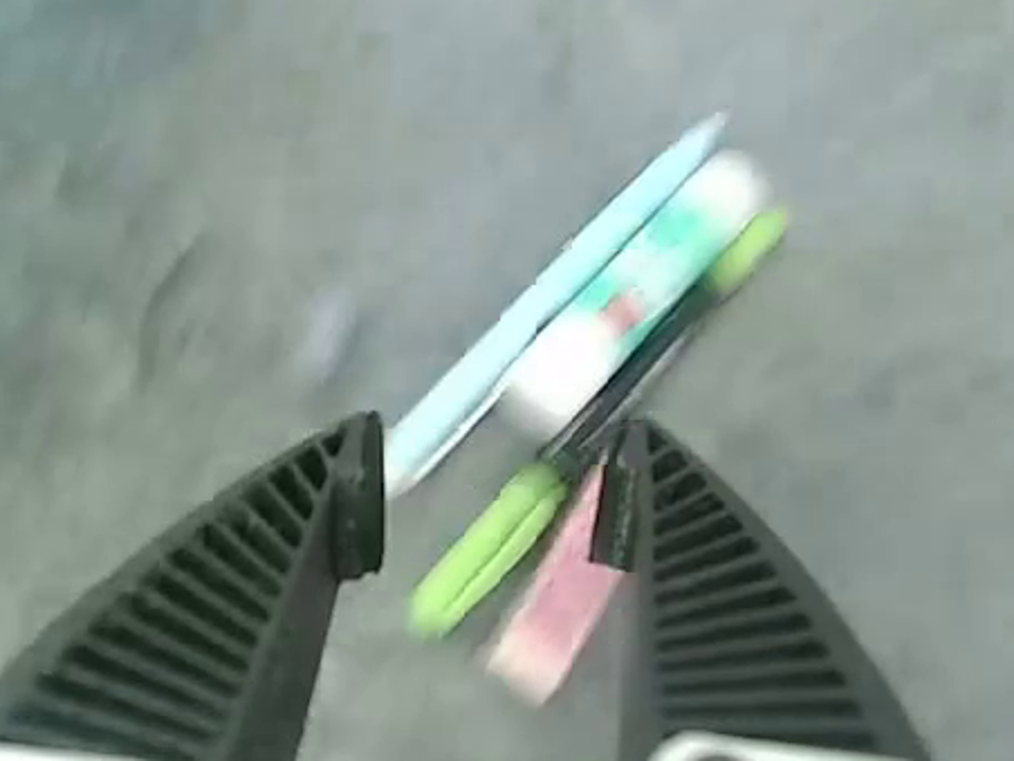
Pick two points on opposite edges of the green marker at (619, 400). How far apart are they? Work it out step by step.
Real size ≈ 14.3 cm
Edges: (416, 632), (784, 214)
Size in the image = √((784 − 416)² + (632 − 214)²) = 557 px
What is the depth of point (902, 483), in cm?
25.8
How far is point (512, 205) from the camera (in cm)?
26.7
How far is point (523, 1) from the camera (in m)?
0.288
